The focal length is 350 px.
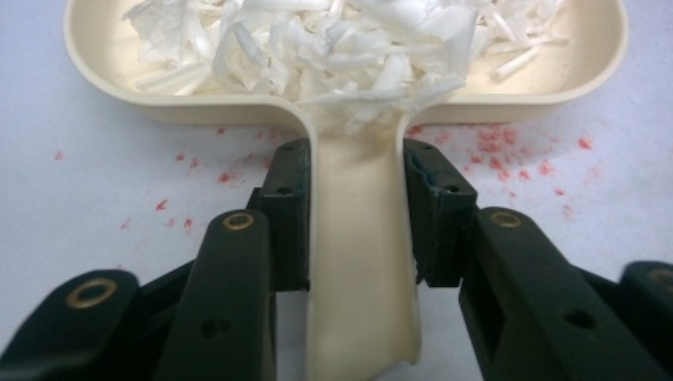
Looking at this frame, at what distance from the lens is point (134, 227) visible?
4.56 inches

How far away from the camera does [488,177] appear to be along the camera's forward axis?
123mm

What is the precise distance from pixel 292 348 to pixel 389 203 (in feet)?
0.174

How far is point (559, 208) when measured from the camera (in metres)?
0.121

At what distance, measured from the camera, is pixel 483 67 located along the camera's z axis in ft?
0.372

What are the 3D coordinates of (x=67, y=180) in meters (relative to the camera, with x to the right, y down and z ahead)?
(-0.093, -0.004, 0.119)

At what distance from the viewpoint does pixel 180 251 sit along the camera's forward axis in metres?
0.115

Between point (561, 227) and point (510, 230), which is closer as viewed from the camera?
point (510, 230)

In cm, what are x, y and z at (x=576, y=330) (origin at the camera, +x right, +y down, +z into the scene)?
(3.3, 1.9, 4.7)

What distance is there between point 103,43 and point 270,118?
6.0cm

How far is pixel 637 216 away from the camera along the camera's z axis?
0.122 meters

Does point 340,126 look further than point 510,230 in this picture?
Yes

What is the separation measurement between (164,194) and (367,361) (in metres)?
0.085

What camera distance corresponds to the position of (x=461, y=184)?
0.076m

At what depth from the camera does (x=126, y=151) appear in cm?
12.1

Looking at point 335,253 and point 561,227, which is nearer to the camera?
point 335,253

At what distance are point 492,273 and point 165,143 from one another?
11.2cm
